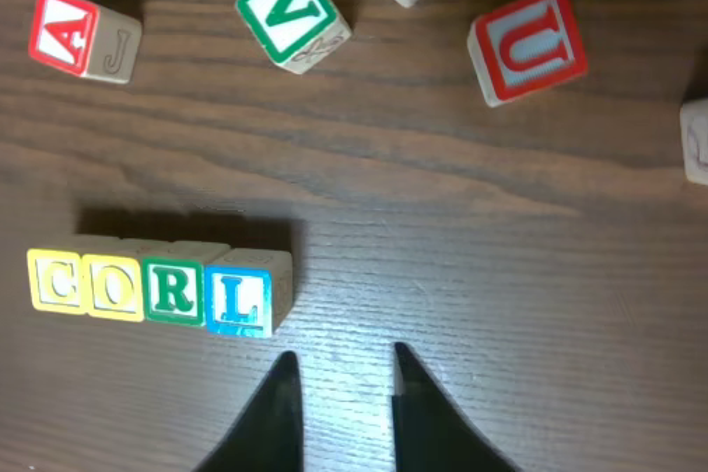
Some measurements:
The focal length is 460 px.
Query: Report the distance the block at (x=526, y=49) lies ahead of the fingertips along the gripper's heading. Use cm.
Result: around 9cm
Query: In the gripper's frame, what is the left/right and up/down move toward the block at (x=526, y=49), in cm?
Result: right 6cm and up 6cm
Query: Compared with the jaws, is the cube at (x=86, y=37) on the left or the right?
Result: left
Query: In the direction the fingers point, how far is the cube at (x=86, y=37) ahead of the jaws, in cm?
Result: around 12cm
